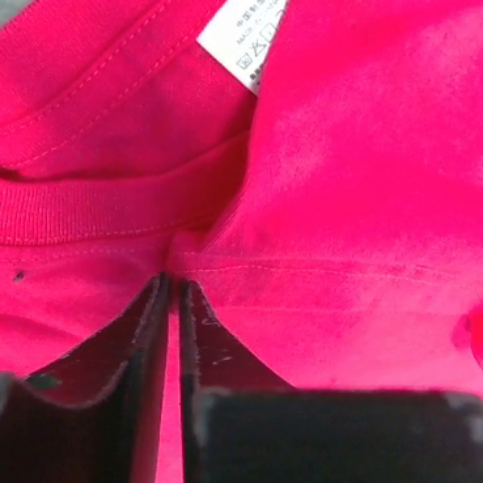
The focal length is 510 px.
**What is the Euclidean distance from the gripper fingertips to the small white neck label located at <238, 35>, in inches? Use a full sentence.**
Measured at the fingertips, my distance to the small white neck label located at <238, 35> is 2.8 in.

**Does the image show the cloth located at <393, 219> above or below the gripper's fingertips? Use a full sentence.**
The cloth located at <393, 219> appears above the gripper's fingertips in the image.

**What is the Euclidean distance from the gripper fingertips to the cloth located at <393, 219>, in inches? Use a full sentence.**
Measured at the fingertips, my distance to the cloth located at <393, 219> is 2.7 in.

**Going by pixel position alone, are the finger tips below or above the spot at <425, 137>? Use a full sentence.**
In the picture, the finger tips are below the spot at <425, 137>.

